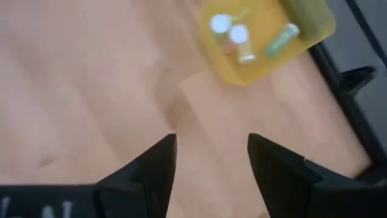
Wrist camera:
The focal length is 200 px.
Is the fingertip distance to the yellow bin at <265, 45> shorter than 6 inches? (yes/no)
no
